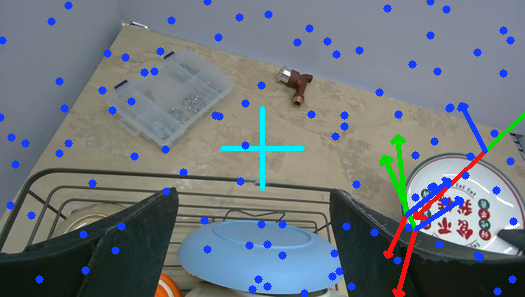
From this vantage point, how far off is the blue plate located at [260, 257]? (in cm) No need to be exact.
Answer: 25
